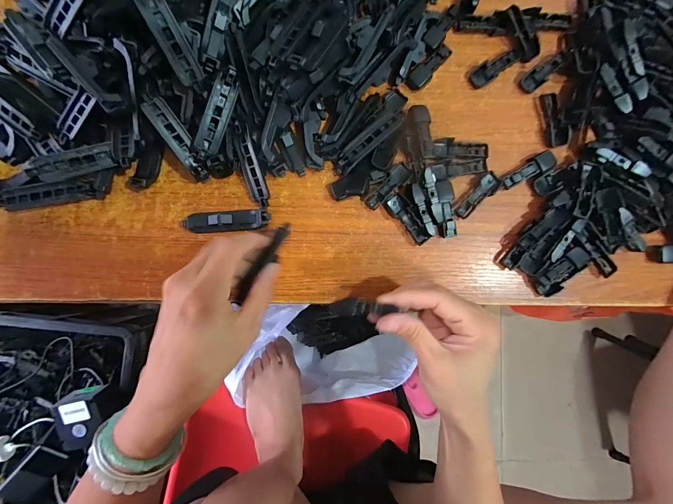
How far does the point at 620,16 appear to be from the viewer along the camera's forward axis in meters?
0.28

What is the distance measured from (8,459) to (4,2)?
2.357 feet

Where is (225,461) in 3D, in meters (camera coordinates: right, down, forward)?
(-0.163, 0.307, 0.460)

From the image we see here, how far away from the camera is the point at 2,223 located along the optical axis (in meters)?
0.27

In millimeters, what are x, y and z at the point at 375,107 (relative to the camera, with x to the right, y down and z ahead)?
(35, -132, 286)

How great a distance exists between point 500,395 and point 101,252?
0.97 m

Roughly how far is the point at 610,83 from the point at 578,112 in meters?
0.04

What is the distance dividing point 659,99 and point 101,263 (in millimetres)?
524

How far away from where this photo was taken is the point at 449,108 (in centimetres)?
29.7

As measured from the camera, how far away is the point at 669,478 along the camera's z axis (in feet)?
0.86

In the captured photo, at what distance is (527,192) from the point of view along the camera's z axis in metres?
0.30

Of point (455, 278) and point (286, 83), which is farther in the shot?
point (455, 278)

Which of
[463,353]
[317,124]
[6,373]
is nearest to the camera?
[463,353]

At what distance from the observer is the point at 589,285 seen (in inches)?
11.62

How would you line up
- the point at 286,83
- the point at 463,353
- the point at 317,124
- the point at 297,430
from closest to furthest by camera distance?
1. the point at 463,353
2. the point at 286,83
3. the point at 317,124
4. the point at 297,430

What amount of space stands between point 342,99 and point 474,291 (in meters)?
0.21

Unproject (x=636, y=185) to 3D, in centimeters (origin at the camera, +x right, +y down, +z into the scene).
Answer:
(26.9, -6.0, 28.2)

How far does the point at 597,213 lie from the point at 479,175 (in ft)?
0.35

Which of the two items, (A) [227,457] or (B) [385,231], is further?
(A) [227,457]

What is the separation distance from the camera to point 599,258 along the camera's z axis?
0.29 meters

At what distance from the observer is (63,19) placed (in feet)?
0.76

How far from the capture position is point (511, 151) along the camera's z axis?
0.30 meters

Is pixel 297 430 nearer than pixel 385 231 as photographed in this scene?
No
